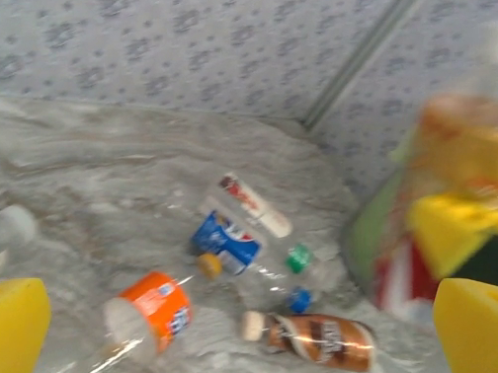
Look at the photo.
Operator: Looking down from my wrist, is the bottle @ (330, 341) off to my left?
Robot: No
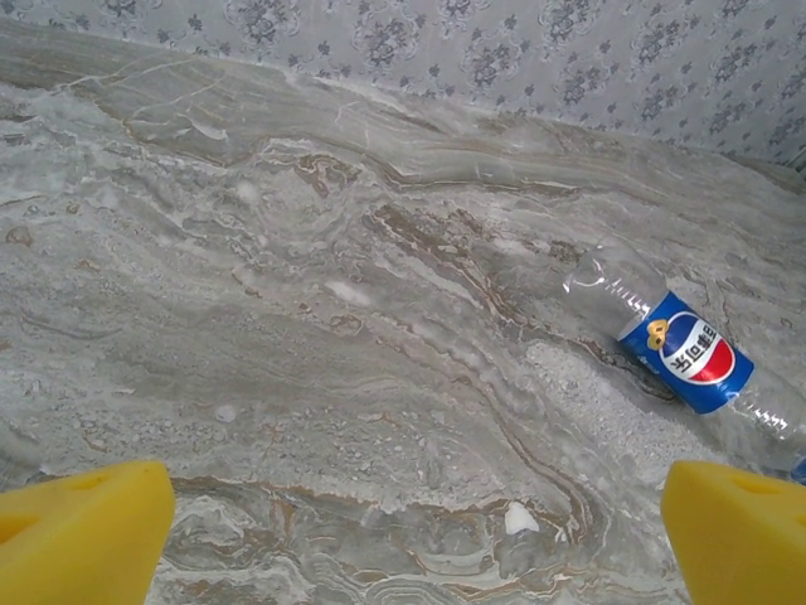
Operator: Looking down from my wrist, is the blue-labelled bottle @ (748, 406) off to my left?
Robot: No
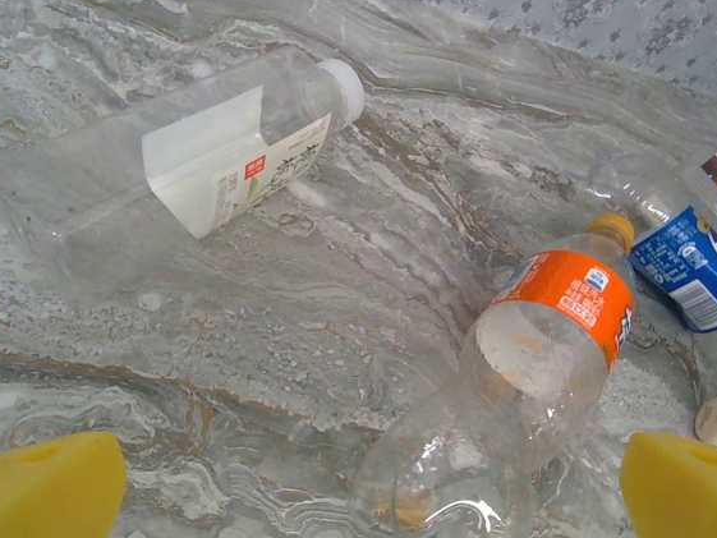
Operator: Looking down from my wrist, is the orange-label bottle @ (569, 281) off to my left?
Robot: No
